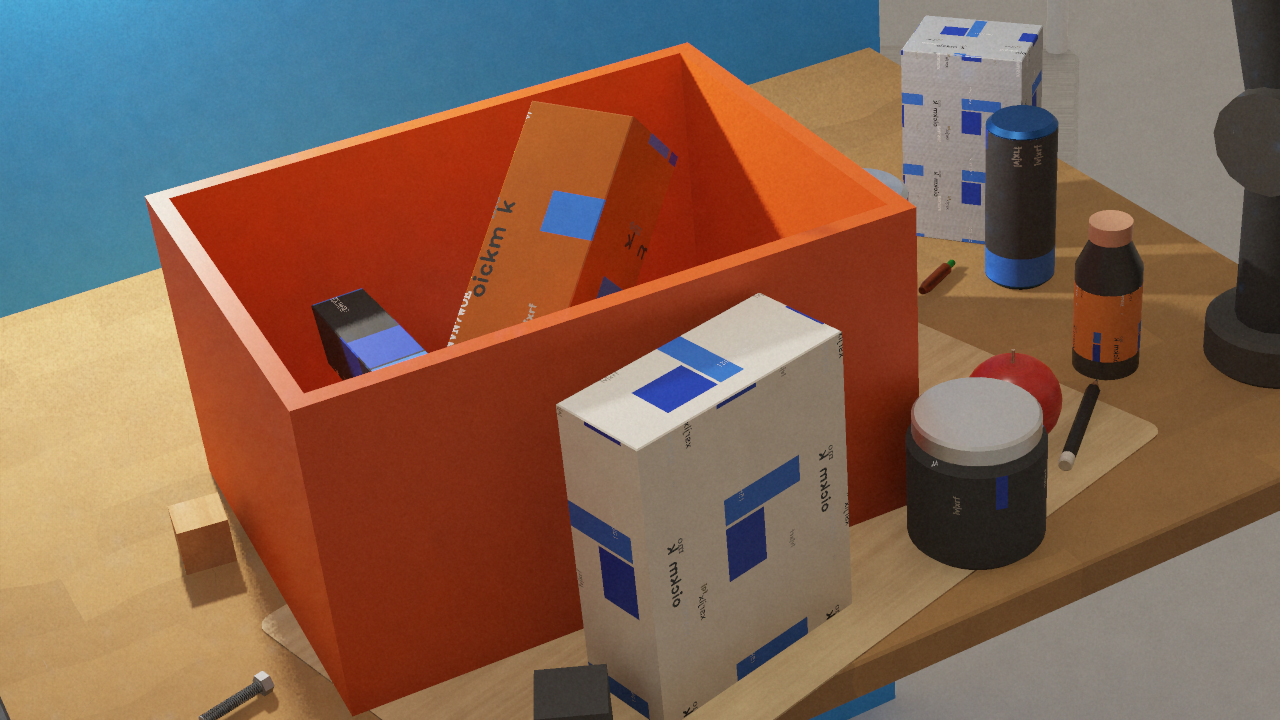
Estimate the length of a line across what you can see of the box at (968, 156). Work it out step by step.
Actual size ≈ 17.5 cm
Edge pixels: (967, 242), (972, 19)
Size in the image = √((972 − 967)² + (242 − 19)²) = 223 px
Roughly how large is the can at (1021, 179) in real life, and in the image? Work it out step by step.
Actual size ≈ 14.1 cm
Edge pixels: (1021, 105), (1021, 289)
Size in the image = 289 − 105 = 184 px
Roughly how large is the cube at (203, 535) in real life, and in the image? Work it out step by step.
Actual size ≈ 4.7 cm
Edge pixels: (193, 499), (212, 567)
Size in the image = √((212 − 193)² + (567 − 499)²) = 71 px
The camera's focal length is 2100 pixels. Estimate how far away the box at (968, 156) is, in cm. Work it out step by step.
Distance = focal length × actual size / size in the image = 2100 × 17.5 / 223 = 164.8 cm
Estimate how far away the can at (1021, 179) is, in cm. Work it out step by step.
Distance = focal length × actual size / size in the image = 2100 × 14.1 / 184 = 160.9 cm
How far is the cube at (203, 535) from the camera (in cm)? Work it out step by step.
Distance = focal length × actual size / size in the image = 2100 × 4.7 / 71 = 139.0 cm
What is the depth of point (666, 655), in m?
1.20
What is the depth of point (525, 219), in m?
1.32
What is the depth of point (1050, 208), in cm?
157.3
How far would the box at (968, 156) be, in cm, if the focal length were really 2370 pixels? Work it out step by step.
Distance = focal length × actual size / size in the image = 2370 × 17.5 / 223 = 186.0 cm
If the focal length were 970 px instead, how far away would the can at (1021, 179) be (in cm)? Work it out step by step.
Distance = focal length × actual size / size in the image = 970 × 14.1 / 184 = 74.3 cm
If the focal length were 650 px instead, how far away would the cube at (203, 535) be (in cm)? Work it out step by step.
Distance = focal length × actual size / size in the image = 650 × 4.7 / 71 = 43.0 cm
